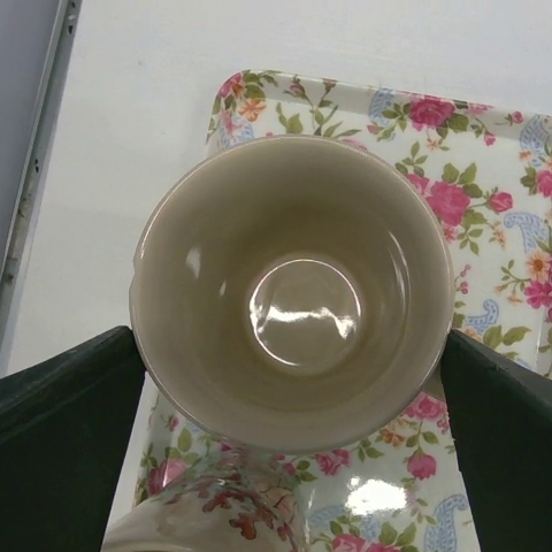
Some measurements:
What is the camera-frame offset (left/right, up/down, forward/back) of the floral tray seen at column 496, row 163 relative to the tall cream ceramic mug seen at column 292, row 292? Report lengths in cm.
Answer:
right by 11.4 cm, up by 7.2 cm and forward by 13.1 cm
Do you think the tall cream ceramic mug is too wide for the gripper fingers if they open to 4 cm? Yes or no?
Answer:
yes
